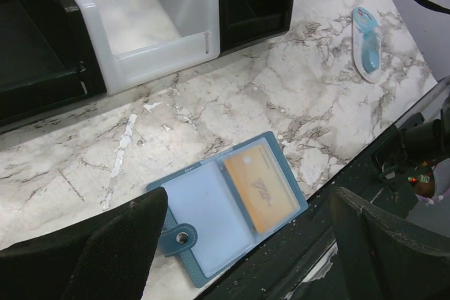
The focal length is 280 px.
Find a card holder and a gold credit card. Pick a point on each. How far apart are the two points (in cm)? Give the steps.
Card holder: pixel (235, 195), depth: about 28.7 cm
Gold credit card: pixel (254, 171), depth: about 30.6 cm
Offset across the image: about 3.0 cm
Depth offset = 30.6 - 28.7 = 1.9 cm
Straight-line distance = sqrt(offset across the image^2 + depth offset^2) = sqrt(3.0^2 + 1.9^2) = 3.6 cm
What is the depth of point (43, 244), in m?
0.074
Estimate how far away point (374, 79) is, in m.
0.495
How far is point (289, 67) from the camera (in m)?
0.390
